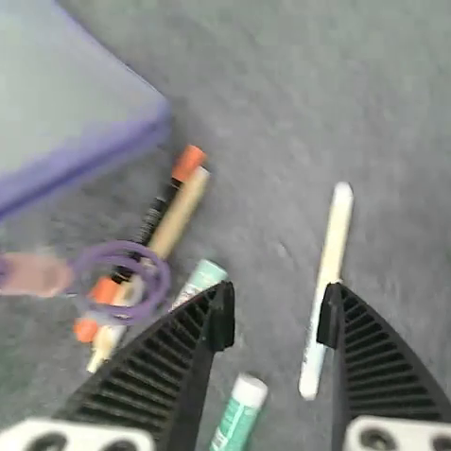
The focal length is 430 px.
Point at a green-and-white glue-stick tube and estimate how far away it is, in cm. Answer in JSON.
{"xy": [249, 392], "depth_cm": 27.0}
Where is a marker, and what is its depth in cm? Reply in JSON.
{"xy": [192, 156], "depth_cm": 28.3}
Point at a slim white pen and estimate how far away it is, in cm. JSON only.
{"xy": [339, 216], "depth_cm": 29.3}
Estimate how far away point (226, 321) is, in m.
0.124
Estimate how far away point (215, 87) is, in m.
0.300
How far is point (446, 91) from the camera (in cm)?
32.1
